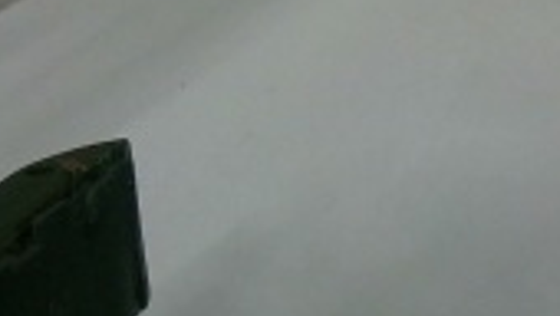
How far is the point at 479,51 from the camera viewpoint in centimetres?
17.9

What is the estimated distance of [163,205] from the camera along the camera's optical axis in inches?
6.68

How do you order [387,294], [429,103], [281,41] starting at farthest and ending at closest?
[281,41] > [429,103] > [387,294]

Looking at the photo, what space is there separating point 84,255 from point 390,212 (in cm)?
8.6

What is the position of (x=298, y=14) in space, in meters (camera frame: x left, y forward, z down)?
(-0.006, 0.200, -0.040)

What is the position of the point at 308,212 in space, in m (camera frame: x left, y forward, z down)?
(-0.007, 0.161, 0.012)

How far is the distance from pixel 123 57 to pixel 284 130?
53mm

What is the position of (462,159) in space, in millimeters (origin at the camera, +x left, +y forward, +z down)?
(-42, 161, 0)

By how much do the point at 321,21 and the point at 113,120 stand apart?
0.193 feet

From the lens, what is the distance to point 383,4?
0.643ft

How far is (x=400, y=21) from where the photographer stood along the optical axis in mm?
191

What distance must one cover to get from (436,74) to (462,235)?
47 mm

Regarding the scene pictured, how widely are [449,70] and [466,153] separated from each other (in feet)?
0.085

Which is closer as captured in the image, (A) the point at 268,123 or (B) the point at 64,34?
(A) the point at 268,123

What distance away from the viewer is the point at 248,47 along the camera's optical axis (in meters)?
0.195

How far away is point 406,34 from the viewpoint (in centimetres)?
18.8

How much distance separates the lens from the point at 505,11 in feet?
0.610

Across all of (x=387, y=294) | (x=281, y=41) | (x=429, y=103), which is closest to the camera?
(x=387, y=294)

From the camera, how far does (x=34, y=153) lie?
0.613 feet

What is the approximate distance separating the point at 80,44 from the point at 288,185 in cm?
7.8

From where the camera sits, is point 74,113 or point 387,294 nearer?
point 387,294

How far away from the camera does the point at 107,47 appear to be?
0.673ft

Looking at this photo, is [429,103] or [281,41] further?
[281,41]
